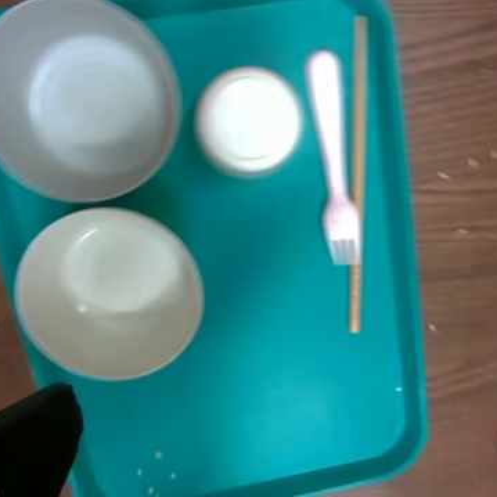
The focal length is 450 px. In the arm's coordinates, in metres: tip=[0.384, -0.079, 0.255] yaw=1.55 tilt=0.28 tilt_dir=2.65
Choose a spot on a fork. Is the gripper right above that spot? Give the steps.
Fork: at (323, 65)
Where the gripper would land: (251, 223)
Error right in the image ≈ 0.052 m
Error up in the image ≈ 0.113 m
Image right, in the arm's axes = (cos(yaw), sin(yaw)) = (cos(1.55), sin(1.55)) = (0.021, 1.000)
Image up, in the arm's axes = (-sin(yaw), cos(yaw)) = (-1.000, 0.021)
Move = error right × image right + error up × image up = 0.052 × (0.021, 1.000) + 0.113 × (-1.000, 0.021) = (-0.112, 0.054) m
Target = tip + move = (0.384, -0.079) + (-0.112, 0.054) = (0.272, -0.025) m
Distance to move = √((-0.112)² + 0.054²) = 0.124 m
Lined up (within 0.02 m)? 0.124 ≥ 0.02, so no
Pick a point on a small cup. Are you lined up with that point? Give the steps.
Small cup: at (248, 118)
Where the gripper would land: (251, 223)
Error right in the image ≈ -0.003 m
Error up in the image ≈ 0.072 m
Image right, in the arm's axes = (cos(yaw), sin(yaw)) = (cos(1.55), sin(1.55)) = (0.021, 1.000)
Image up, in the arm's axes = (-sin(yaw), cos(yaw)) = (-1.000, 0.021)
Move = error right × image right + error up × image up = -0.003 × (0.021, 1.000) + 0.072 × (-1.000, 0.021) = (-0.072, -0.001) m
Target = tip + move = (0.384, -0.079) + (-0.072, -0.001) = (0.312, -0.080) m
Distance to move = √((-0.072)² + (-0.001)²) = 0.072 m
Lined up (within 0.02 m)? 0.072 ≥ 0.02, so no
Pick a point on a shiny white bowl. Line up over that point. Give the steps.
Shiny white bowl: at (74, 93)
Where the gripper would land: (251, 223)
Error right in the image ≈ -0.119 m
Error up in the image ≈ 0.093 m
Image right, in the arm's axes = (cos(yaw), sin(yaw)) = (cos(1.55), sin(1.55)) = (0.021, 1.000)
Image up, in the arm's axes = (-sin(yaw), cos(yaw)) = (-1.000, 0.021)
Move = error right × image right + error up × image up = -0.119 × (0.021, 1.000) + 0.093 × (-1.000, 0.021) = (-0.095, -0.117) m
Target = tip + move = (0.384, -0.079) + (-0.095, -0.117) = (0.289, -0.196) m
Distance to move = √((-0.095)² + (-0.117)²) = 0.151 m
Lined up to begin with (within 0.02 m)? 0.151 ≥ 0.02, so no
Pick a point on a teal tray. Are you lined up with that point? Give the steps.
Teal tray: at (283, 411)
Where the gripper would land: (251, 223)
Error right in the image ≈ 0.025 m
Error up in the image ≈ -0.164 m
Image right, in the arm's axes = (cos(yaw), sin(yaw)) = (cos(1.55), sin(1.55)) = (0.021, 1.000)
Image up, in the arm's axes = (-sin(yaw), cos(yaw)) = (-1.000, 0.021)
Move = error right × image right + error up × image up = 0.025 × (0.021, 1.000) + (-0.164) × (-1.000, 0.021) = (0.165, 0.022) m
Target = tip + move = (0.384, -0.079) + (0.165, 0.022) = (0.549, -0.057) m
Distance to move = √(0.165² + 0.022²) = 0.166 m
Lined up (within 0.02 m)? 0.166 ≥ 0.02, so no
